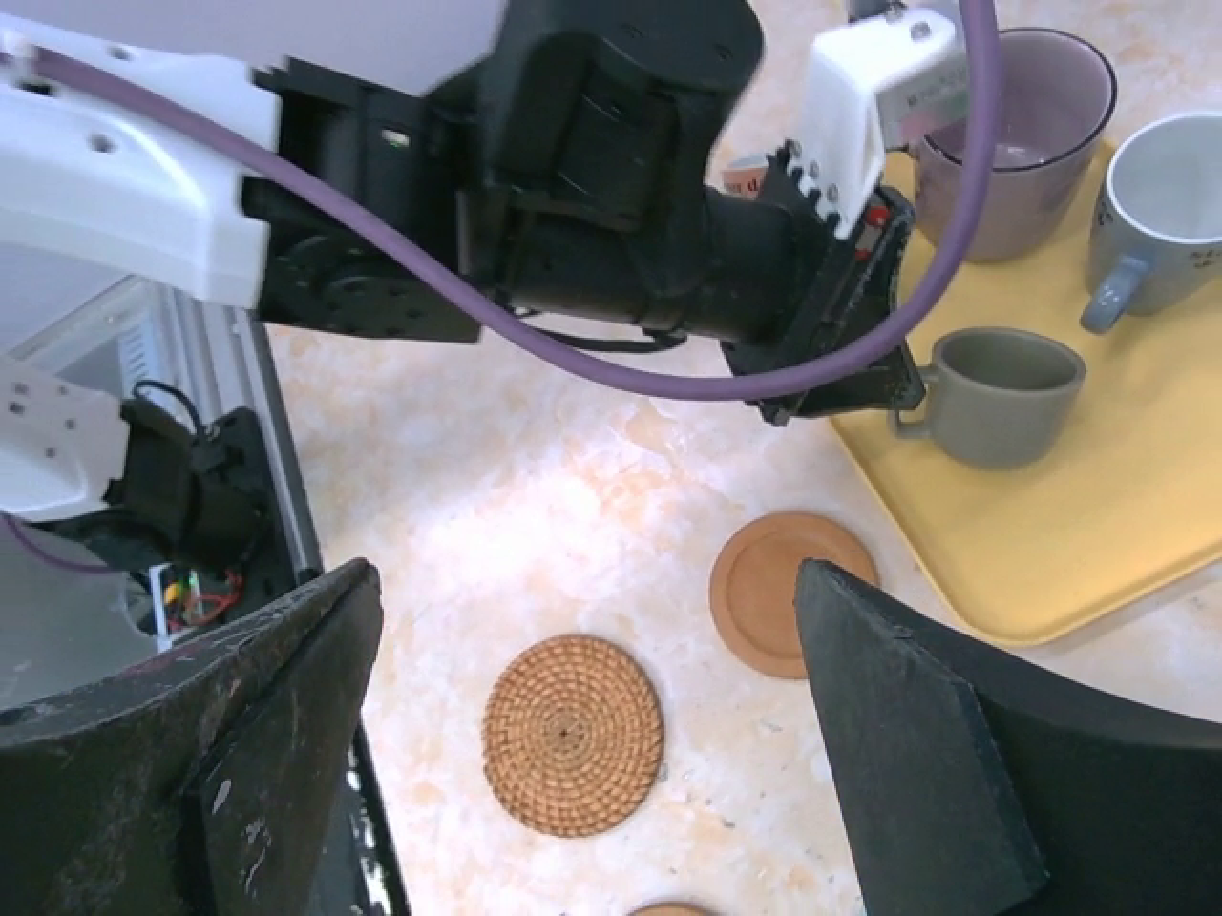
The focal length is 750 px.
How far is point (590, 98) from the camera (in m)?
0.213
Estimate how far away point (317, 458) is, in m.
0.547
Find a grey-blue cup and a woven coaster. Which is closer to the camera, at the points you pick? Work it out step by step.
Grey-blue cup: at (1152, 271), depth ≈ 34.3 cm
Woven coaster: at (569, 716), depth ≈ 42.1 cm
Compare the depths: 34.3 < 42.1
Answer: grey-blue cup
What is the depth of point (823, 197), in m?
0.274
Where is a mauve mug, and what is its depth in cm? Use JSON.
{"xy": [1058, 90], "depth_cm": 37.4}
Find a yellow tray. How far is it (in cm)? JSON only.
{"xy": [1041, 548], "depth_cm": 37.7}
